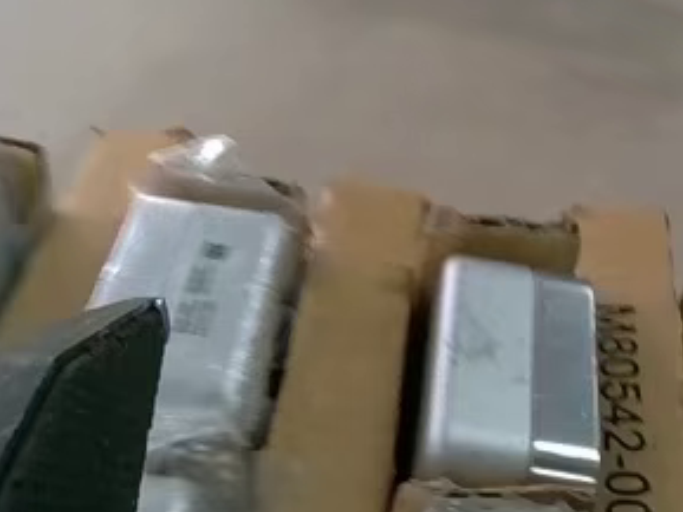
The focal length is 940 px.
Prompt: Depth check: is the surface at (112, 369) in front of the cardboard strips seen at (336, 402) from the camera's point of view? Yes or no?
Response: yes

